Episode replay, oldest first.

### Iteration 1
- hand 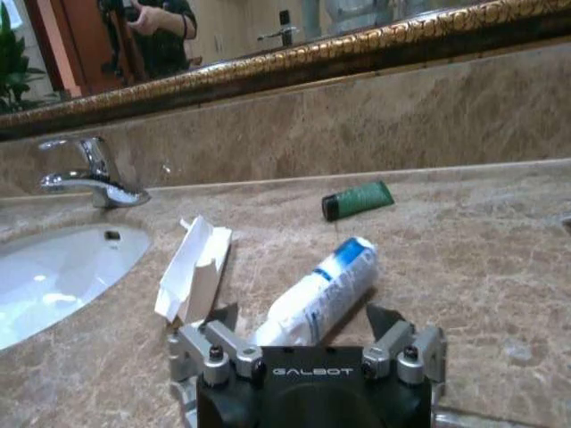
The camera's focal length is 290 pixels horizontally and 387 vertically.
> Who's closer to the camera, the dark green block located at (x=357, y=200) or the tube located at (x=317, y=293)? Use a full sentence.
Of the dark green block located at (x=357, y=200) and the tube located at (x=317, y=293), nearest the camera position is the tube.

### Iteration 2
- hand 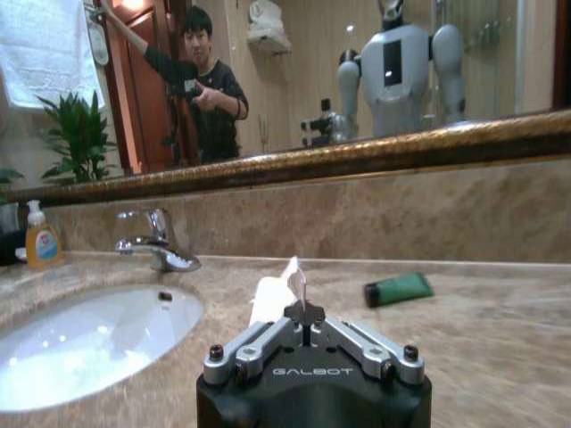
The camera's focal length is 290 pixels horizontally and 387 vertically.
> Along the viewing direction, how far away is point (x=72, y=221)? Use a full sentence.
Measured from the camera, point (x=72, y=221) is 98.7cm away.
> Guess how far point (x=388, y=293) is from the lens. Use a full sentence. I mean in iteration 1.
Point (x=388, y=293) appears at a camera distance of 27.0cm.
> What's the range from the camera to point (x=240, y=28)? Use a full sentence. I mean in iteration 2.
The distance between the lens and point (x=240, y=28) is 243.5cm.
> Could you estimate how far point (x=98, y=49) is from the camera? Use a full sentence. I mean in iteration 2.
The depth at point (x=98, y=49) is 163.2cm.
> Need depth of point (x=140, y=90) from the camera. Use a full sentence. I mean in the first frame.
Measured from the camera, point (x=140, y=90) is 60.4cm away.
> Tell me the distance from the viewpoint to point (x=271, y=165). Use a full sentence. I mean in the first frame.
The range from the camera to point (x=271, y=165) is 57.2cm.
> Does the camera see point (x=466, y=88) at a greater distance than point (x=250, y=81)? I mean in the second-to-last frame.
nope
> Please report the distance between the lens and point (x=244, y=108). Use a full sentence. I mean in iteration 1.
From the lens, point (x=244, y=108) is about 55.9cm away.
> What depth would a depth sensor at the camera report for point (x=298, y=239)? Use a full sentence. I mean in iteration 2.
Point (x=298, y=239) lies at roughly 63.0cm from the camera.
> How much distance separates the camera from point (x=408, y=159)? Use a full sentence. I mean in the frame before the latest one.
The camera sees point (x=408, y=159) at a depth of 49.0cm.
